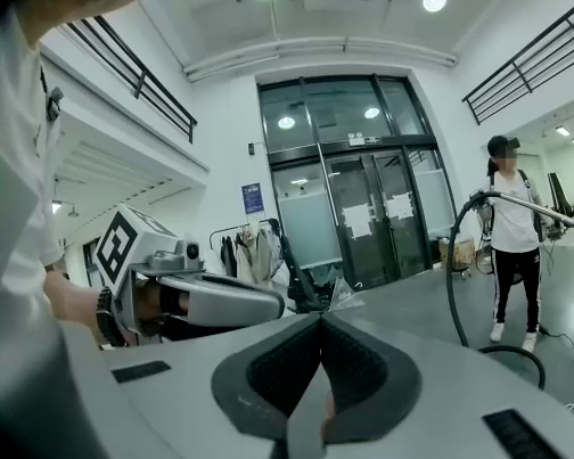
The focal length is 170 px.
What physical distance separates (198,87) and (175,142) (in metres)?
2.07

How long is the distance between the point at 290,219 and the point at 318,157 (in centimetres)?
121.4

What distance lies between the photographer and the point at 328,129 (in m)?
3.04

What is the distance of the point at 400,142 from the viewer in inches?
108.59

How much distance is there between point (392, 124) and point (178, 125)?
4.09m

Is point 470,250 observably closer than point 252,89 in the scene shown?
Yes

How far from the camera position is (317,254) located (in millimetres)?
2916

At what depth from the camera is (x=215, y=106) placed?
2.92 meters

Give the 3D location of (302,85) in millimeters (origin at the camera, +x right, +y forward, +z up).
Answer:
(209, 3111, 3113)

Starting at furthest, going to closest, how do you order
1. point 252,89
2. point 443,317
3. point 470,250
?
point 252,89 → point 470,250 → point 443,317

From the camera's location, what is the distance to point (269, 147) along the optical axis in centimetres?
309.0

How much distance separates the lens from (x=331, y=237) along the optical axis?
2.89 meters

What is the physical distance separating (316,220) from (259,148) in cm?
154.7

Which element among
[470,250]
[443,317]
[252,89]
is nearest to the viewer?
[443,317]

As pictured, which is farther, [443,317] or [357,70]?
[357,70]

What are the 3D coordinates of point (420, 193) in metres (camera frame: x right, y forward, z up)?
(2.613, 2.734, 0.739)

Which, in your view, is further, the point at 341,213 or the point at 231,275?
the point at 341,213

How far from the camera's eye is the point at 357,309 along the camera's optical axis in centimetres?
222.3

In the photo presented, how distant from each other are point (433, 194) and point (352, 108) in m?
2.51

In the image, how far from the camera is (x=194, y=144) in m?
2.88

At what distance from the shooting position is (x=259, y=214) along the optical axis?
2669mm

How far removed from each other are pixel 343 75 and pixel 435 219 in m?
3.91

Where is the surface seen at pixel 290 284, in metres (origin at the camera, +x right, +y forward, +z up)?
(0.042, 2.290, -0.740)
